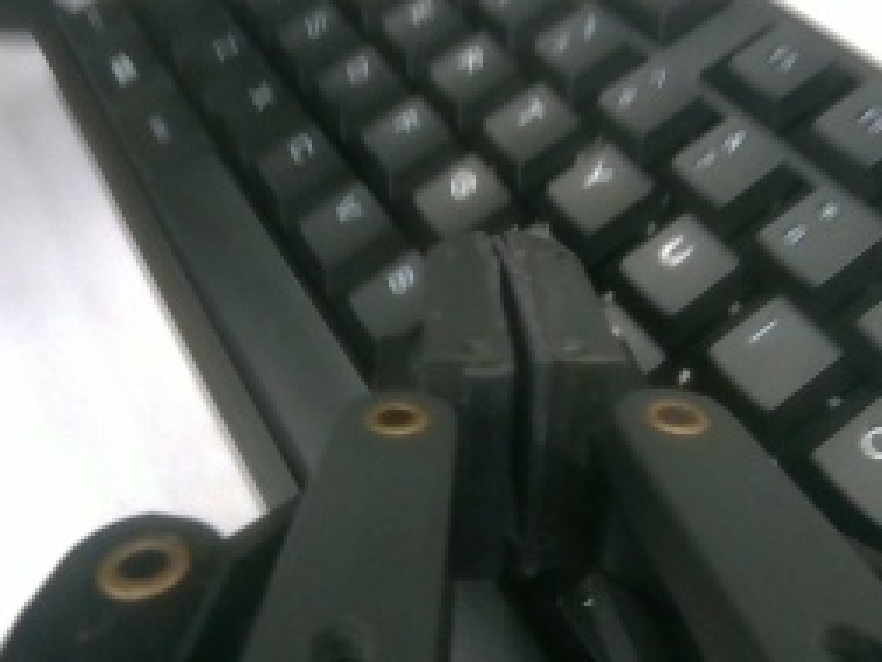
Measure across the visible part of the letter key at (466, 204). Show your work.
Physical size ~ 1.5 cm
Endpoints: (425, 232), (498, 183)
Apparent size = sqrt((498 - 425)**2 + (232 - 183)**2) = 88 px
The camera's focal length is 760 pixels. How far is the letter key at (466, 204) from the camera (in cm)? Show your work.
Distance from the camera = focal length * physical size / apparent size = 760 * 1.5 / 88 = 13.0 cm
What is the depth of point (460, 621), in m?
0.09
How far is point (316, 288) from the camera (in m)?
0.14
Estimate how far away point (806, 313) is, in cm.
11.4
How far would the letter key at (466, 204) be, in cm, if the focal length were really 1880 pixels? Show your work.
Distance from the camera = focal length * physical size / apparent size = 1880 * 1.5 / 88 = 32.0 cm
